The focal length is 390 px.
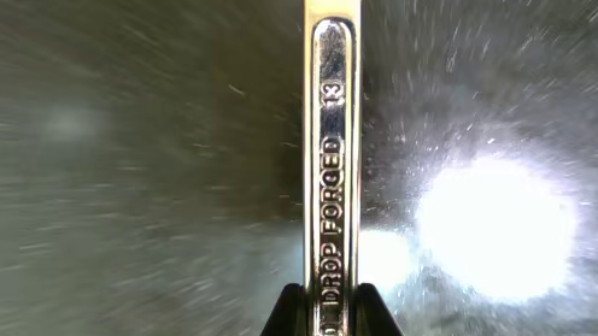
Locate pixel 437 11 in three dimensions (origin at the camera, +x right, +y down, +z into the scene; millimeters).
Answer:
(47, -54, 131)

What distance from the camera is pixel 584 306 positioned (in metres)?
0.14

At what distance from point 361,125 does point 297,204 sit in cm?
3.8

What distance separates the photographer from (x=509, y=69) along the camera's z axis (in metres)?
0.13

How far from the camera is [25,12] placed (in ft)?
0.49

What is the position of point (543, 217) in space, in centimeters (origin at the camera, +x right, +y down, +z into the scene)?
(9.1, 1.8, 14.0)

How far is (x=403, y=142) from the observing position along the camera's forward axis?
0.14 meters

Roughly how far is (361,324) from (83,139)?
0.13m

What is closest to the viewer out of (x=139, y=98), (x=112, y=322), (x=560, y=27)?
(x=560, y=27)

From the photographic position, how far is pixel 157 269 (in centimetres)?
16.3

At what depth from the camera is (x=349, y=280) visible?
0.08 metres

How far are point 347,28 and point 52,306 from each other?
0.577 feet

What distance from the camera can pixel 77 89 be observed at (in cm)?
15.2

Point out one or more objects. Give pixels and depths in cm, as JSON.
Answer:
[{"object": "wrench", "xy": [330, 129], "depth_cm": 7.3}]

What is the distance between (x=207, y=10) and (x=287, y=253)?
3.76 inches

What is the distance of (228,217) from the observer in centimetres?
15.5

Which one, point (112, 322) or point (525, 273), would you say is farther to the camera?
point (112, 322)
